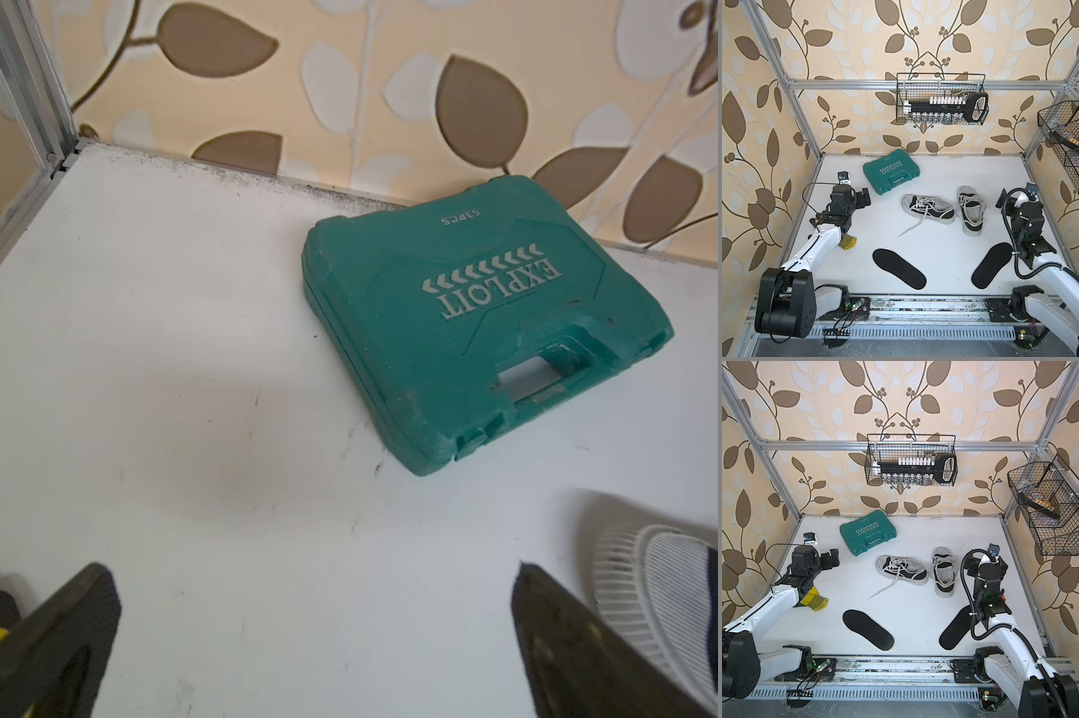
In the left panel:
Is the gripper more to the left than the crosswise shoe at pixel (673, 590) is? (yes/no) Answer: Yes
Is the teal tool case at pixel (482, 318) leftwards compared to the claw? (yes/no) Answer: No
Along the viewing direction, how far away is the crosswise shoe at pixel (673, 590) (cm)? Just the number. Answer: 21.8
what's the forward distance to the teal tool case at pixel (482, 318) from the fingertips along the gripper's axis
Give it in cm. Just the number. Answer: 19.9
